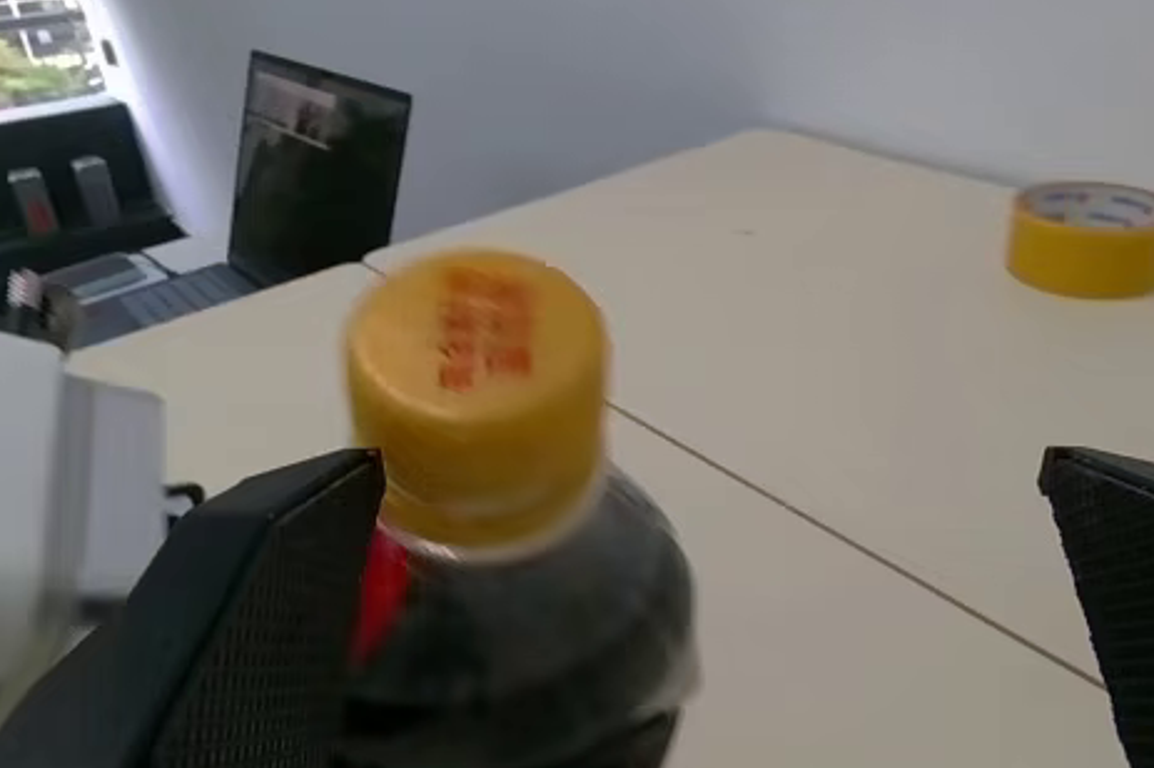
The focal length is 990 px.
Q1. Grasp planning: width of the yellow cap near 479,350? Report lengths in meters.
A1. about 0.027 m

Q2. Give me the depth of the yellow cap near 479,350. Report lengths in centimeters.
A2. about 10.5 cm

